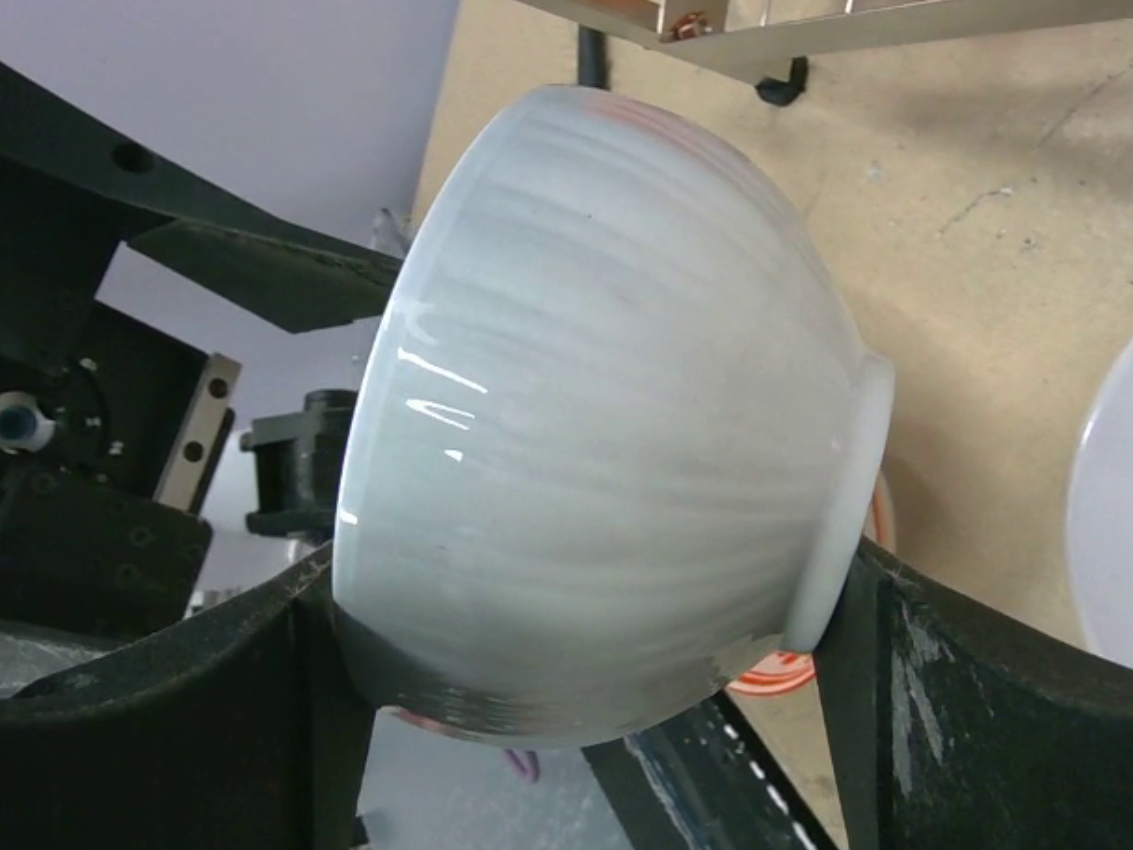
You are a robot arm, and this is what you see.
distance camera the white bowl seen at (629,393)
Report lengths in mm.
It's about 99 mm away.
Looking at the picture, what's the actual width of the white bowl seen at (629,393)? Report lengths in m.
I'd say 0.070 m.
